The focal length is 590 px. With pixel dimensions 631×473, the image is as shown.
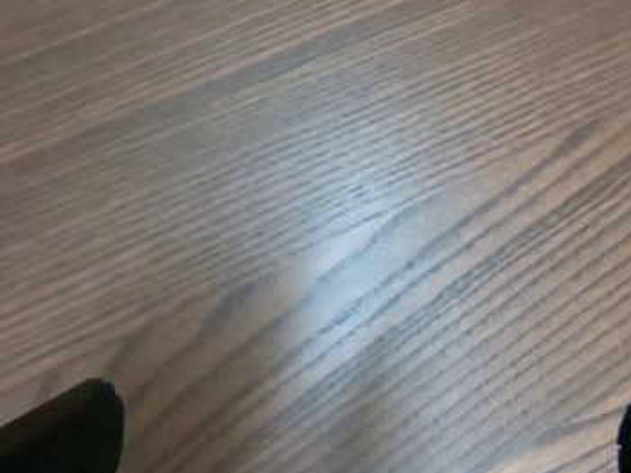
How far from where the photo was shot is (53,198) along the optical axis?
0.262 meters

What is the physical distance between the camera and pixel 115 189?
0.866 ft

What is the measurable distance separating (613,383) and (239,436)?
0.170 metres

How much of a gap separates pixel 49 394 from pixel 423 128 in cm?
19.8

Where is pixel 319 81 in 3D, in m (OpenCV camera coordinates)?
(0.002, -0.073, 0.275)

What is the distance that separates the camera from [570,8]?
0.286 meters

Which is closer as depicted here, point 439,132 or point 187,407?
point 187,407

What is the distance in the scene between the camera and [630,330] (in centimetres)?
26.5

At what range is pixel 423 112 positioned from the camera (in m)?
0.275

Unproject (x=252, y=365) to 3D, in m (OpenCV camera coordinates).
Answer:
(-0.026, 0.055, 0.256)

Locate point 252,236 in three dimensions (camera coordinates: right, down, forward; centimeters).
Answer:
(-2.7, 0.0, 26.4)

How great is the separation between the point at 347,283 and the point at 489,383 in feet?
0.257

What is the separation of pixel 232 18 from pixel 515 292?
0.185 meters

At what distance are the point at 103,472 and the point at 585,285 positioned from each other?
23.5cm

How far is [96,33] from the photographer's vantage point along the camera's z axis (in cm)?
27.3

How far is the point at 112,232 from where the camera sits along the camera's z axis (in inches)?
10.30

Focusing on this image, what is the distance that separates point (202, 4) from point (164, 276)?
128 millimetres

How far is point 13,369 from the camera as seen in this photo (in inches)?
9.94

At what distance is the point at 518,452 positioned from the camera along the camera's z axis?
0.256m
